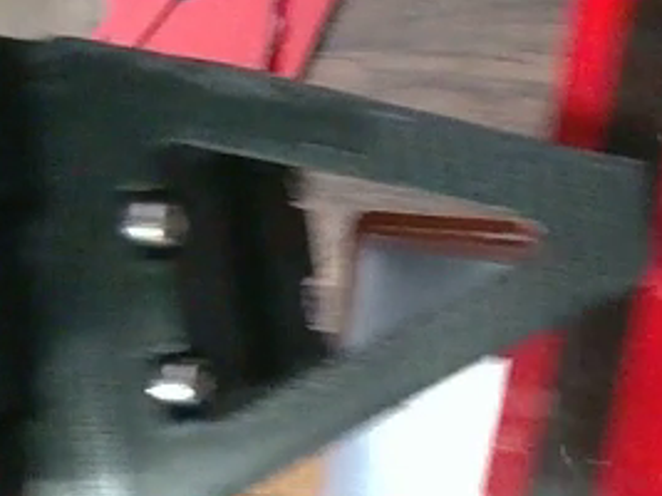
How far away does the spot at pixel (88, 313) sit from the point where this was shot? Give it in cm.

Approximately 13.2 cm.

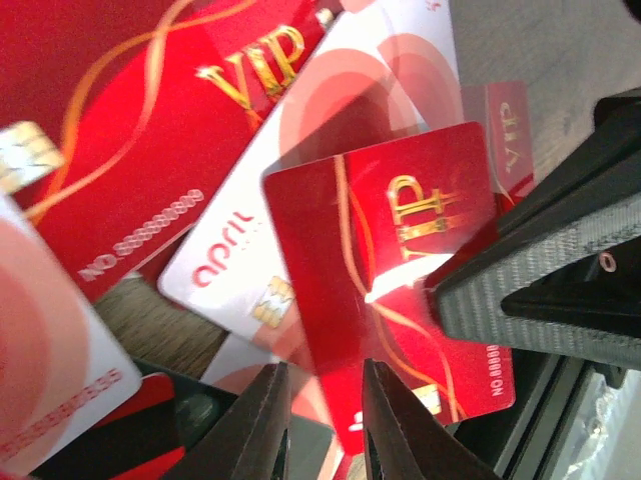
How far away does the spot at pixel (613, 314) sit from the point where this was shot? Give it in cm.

Approximately 11.0 cm.

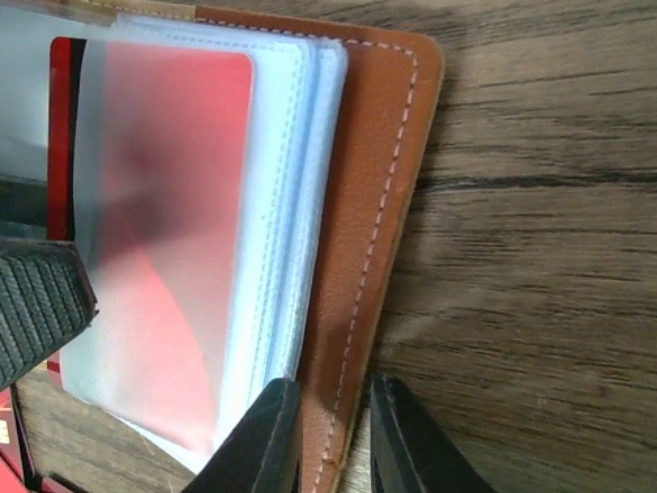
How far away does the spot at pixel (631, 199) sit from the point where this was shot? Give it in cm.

Approximately 7.3 cm.

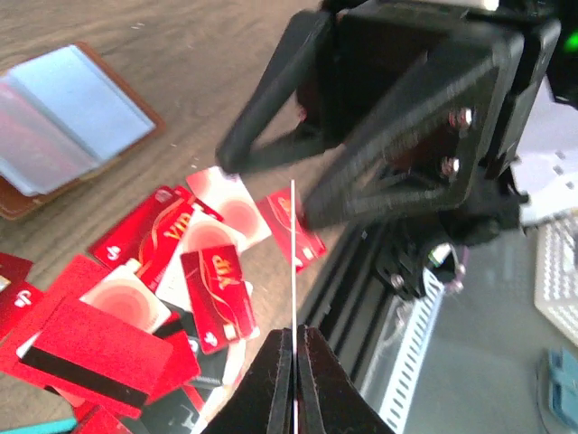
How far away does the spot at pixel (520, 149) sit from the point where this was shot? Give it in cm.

Approximately 35.7 cm.

